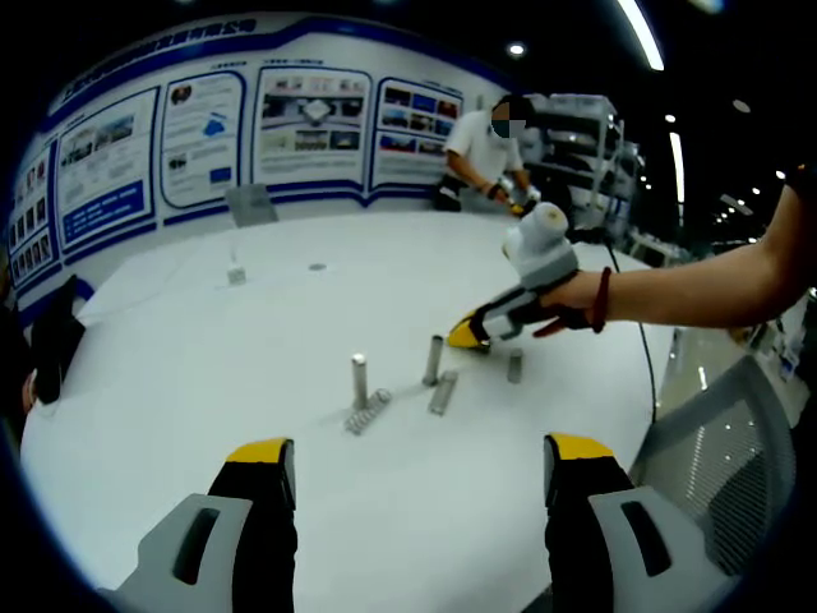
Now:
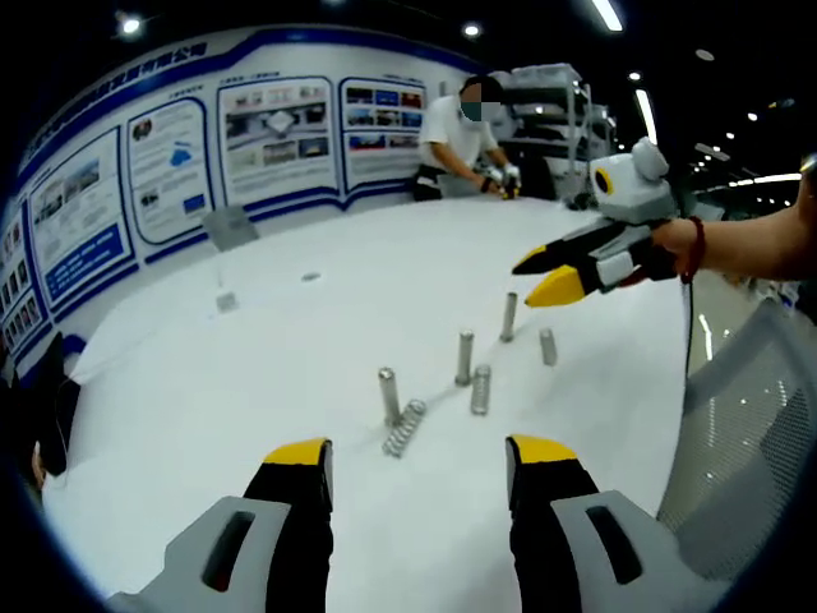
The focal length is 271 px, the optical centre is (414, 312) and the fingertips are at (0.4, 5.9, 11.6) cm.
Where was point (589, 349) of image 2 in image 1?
[553, 374]
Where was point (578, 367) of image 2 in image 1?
[541, 388]
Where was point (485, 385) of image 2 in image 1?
[449, 389]
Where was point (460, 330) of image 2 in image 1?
[434, 334]
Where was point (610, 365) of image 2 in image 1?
[572, 393]
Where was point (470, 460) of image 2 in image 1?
[426, 453]
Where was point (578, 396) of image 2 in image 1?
[536, 413]
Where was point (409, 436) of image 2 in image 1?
[370, 419]
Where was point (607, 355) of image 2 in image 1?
[570, 383]
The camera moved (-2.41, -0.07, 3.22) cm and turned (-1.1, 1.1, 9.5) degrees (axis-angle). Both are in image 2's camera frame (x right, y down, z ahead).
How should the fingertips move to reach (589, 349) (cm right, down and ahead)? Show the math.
Match in image 1: (553, 374)
Lens distortion: too large to triangulate
Depth by eye ≈ 27.6 cm
Right of the camera ≈ 21.0 cm
Down from the camera ≈ 4.4 cm
Offset = (right, down, depth) - fingertips = (21.0, 4.4, 27.6) - (0.4, 5.9, 11.6) = (20.6, -1.5, 16.0) cm
Would the fingertips close on that exact spot? no
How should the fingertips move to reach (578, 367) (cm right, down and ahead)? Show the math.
Match in image 1: (541, 388)
Lens distortion: too large to triangulate
Depth by eye ≈ 25.3 cm
Right of the camera ≈ 18.0 cm
Down from the camera ≈ 6.0 cm
Offset = (right, down, depth) - fingertips = (18.0, 6.0, 25.3) - (0.4, 5.9, 11.6) = (17.6, 0.1, 13.7) cm
Would the fingertips close on that exact spot? no
